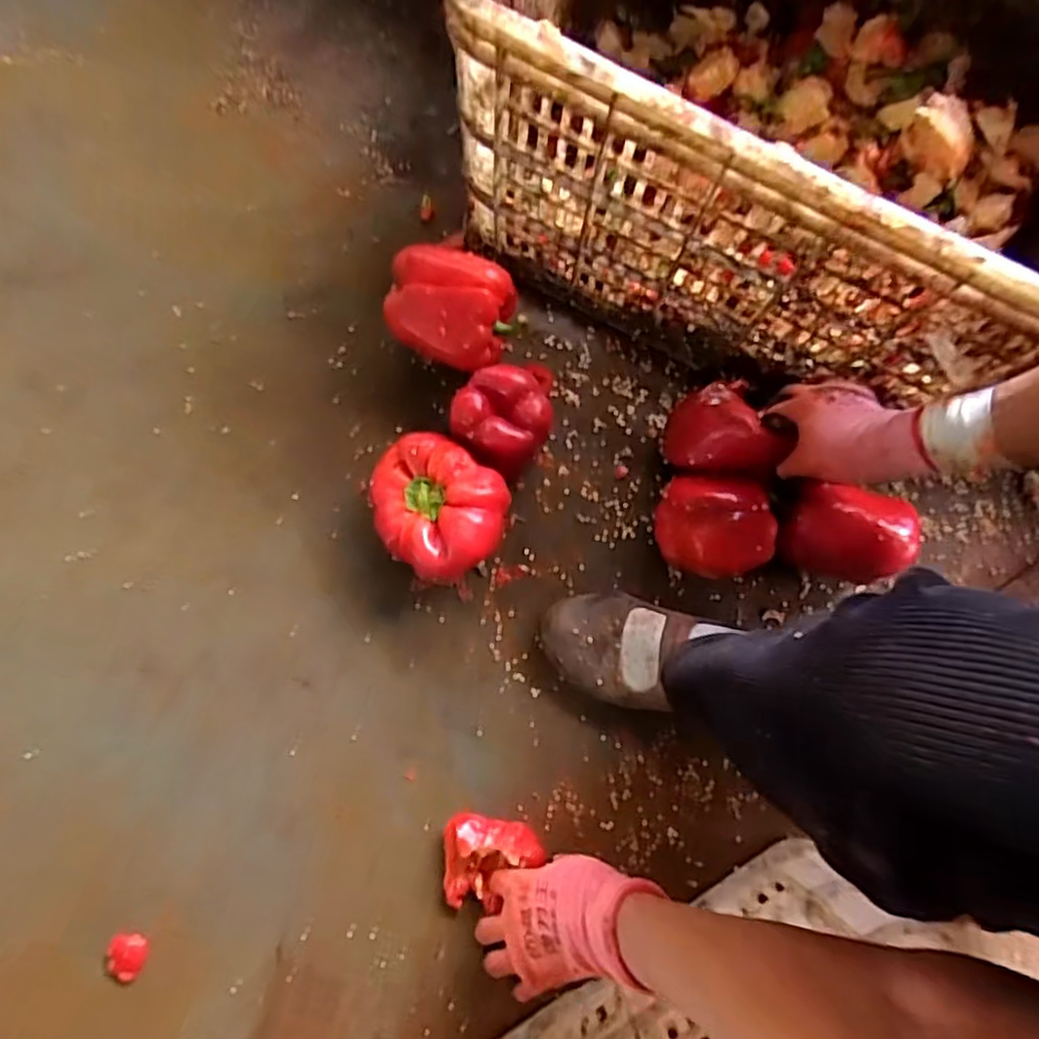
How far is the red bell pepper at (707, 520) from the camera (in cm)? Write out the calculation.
Opposite edges: (652, 527), (778, 527)
Physical size ≈ 11.5 cm
Size in the image = 778 − 652 = 126 px
Focal length ≈ 670 px
Depth = focal length × physical size / size in the image = 670 × 11.5 / 126 = 61.2 cm
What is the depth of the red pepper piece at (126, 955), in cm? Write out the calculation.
Opposite edges: (124, 932), (124, 985)
Physical size ≈ 4.5 cm
Size in the image = 985 − 932 = 53 px
Depth = focal length × physical size / size in the image = 670 × 4.5 / 53 = 56.9 cm
